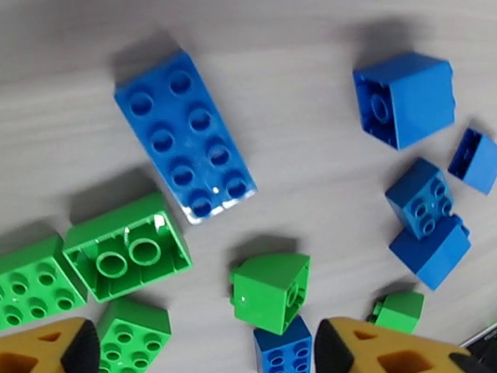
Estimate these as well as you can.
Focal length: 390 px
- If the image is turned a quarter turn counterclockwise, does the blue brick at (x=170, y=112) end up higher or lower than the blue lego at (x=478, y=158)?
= lower
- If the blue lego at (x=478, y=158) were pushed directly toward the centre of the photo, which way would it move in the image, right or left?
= left
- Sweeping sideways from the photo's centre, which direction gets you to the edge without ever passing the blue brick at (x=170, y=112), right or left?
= right
